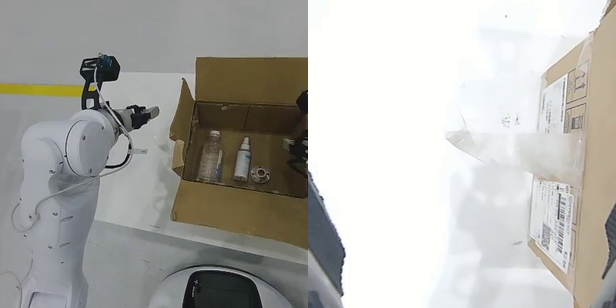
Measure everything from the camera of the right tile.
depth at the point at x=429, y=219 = 42.4 cm.
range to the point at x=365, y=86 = 41.7 cm.
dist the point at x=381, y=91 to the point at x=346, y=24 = 9.9 cm.
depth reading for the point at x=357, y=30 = 41.5 cm.
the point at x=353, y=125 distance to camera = 41.7 cm.
